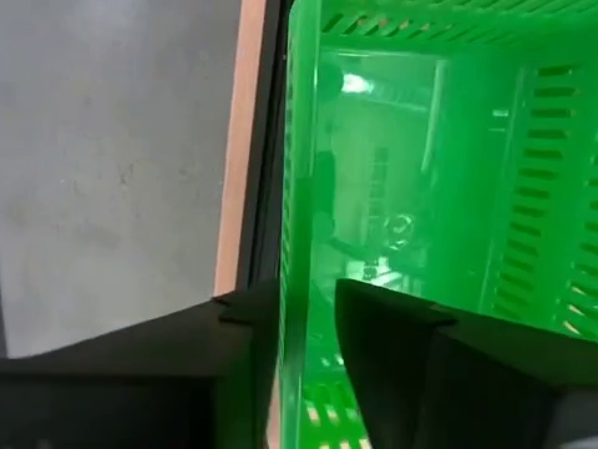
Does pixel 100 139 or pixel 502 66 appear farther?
pixel 100 139

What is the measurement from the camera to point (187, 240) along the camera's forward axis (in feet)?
3.20

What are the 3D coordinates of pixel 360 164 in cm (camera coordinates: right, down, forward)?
(2.6, -2.6, 17.9)

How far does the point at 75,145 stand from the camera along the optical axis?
3.228ft

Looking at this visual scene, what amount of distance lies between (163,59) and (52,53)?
1.008ft

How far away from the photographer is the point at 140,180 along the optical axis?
96.7 centimetres

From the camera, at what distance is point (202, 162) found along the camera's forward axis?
2.985 ft

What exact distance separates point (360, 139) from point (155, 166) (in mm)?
862

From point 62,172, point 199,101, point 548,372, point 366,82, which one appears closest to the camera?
point 548,372

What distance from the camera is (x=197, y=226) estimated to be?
0.96 meters

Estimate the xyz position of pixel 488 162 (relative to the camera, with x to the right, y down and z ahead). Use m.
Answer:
(0.084, -0.027, 0.184)

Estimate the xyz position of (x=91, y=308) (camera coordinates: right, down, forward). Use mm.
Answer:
(-601, 243, 1121)

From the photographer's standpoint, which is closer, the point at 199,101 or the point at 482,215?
the point at 482,215

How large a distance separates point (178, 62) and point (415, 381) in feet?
3.03

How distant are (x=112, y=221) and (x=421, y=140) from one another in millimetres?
1001

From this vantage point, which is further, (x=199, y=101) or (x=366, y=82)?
(x=199, y=101)

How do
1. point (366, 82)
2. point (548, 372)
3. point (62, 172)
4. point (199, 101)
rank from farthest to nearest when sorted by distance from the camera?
point (62, 172)
point (199, 101)
point (366, 82)
point (548, 372)

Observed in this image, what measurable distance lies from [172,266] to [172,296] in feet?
0.28

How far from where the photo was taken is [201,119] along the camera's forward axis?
88.3 cm

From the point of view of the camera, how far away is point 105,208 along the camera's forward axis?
3.336 feet

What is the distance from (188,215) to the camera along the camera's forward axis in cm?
95.5

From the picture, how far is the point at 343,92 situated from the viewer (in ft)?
0.55

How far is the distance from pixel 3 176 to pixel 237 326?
1321 millimetres
